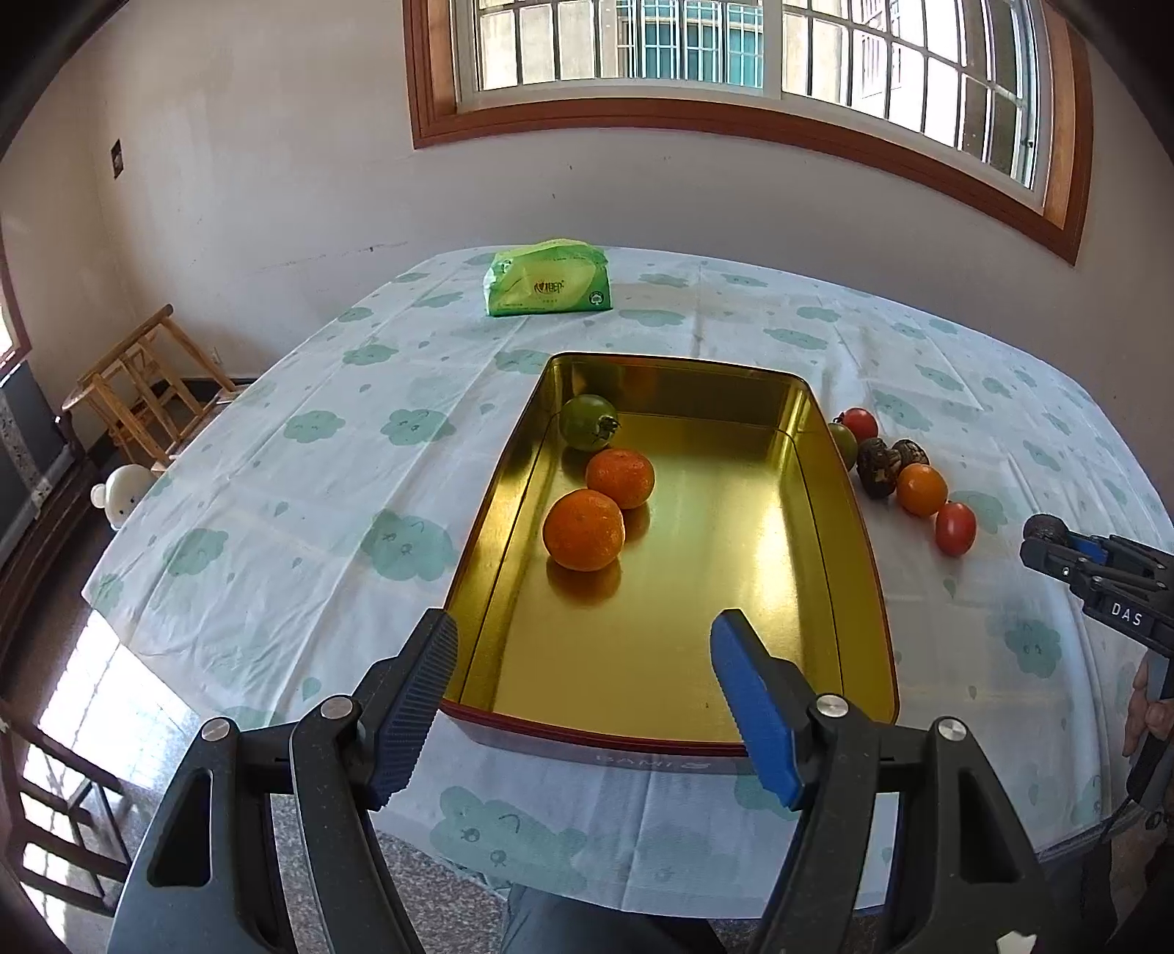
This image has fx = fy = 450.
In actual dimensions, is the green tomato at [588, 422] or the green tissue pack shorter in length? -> the green tomato
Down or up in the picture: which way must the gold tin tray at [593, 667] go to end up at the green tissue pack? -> up
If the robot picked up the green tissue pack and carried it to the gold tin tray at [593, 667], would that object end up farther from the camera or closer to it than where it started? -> closer
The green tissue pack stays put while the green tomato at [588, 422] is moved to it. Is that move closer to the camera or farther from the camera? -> farther
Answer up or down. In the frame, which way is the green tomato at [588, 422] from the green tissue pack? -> down
